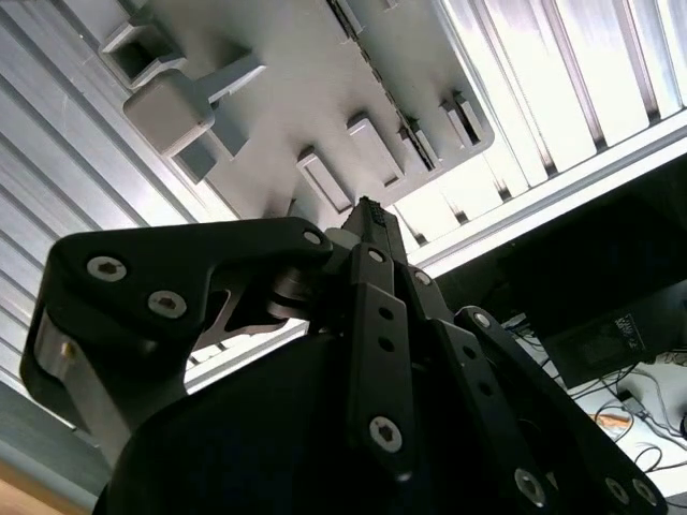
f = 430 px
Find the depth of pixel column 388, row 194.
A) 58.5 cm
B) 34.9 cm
B
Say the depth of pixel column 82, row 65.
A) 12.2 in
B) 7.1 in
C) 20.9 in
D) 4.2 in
A
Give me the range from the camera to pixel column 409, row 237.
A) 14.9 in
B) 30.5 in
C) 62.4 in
A
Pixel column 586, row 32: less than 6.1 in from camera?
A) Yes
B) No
B
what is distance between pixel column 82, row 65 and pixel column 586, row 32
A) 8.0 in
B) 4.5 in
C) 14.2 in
C
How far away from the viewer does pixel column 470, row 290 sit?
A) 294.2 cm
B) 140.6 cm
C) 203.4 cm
B
